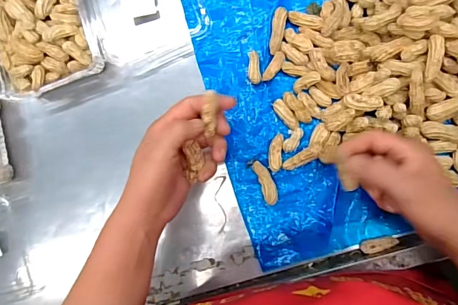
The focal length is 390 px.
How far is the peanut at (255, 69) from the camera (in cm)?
44.4
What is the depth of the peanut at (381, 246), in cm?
41.7
